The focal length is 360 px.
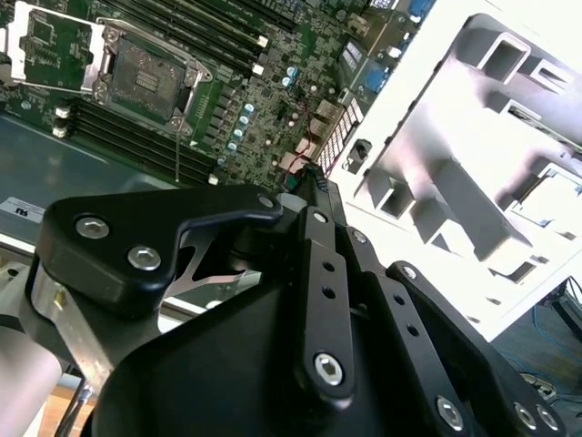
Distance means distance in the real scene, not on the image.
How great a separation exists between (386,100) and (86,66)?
26.5cm

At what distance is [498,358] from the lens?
9.3 cm

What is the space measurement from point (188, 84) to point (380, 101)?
20.5 centimetres

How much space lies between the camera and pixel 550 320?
1625 millimetres

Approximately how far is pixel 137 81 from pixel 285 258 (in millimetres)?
279

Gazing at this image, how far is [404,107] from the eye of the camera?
17.9cm

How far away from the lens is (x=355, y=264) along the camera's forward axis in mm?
112

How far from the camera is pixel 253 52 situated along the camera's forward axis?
0.298 metres

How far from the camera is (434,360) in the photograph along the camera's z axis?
0.261ft

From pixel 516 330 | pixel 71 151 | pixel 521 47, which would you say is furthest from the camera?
pixel 516 330

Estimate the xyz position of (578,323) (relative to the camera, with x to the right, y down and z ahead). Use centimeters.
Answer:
(84.1, 31.4, 103.7)

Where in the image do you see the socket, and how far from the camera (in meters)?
(146, 78), 0.318 meters

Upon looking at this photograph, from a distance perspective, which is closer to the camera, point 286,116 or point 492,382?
point 492,382

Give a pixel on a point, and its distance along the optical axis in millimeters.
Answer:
[309,177], 159 millimeters

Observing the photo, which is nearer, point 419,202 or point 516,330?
point 419,202

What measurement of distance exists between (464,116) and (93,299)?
357 millimetres

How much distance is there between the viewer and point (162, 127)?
34.1 cm

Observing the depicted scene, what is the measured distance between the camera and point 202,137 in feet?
1.138

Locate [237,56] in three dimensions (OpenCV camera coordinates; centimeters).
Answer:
(-4.4, -13.6, 30.7)
